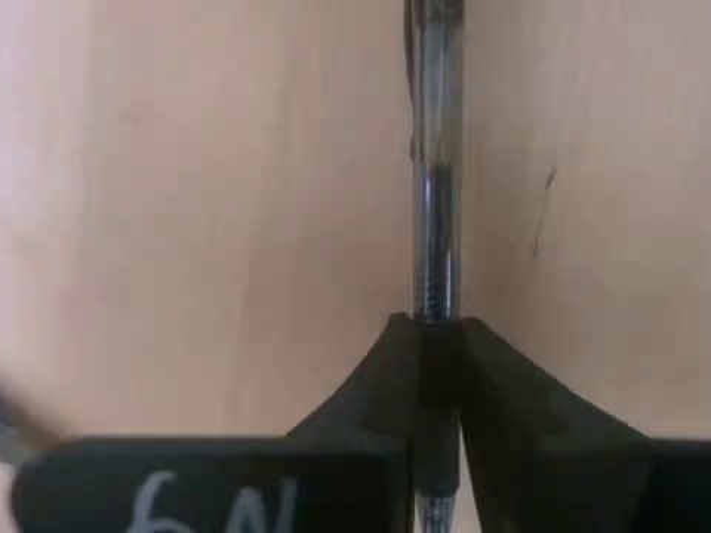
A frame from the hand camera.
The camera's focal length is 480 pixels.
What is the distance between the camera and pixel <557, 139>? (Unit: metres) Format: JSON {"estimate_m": 0.102}
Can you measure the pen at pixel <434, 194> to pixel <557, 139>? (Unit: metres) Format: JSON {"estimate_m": 0.030}
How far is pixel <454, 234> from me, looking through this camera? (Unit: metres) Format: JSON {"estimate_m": 0.104}
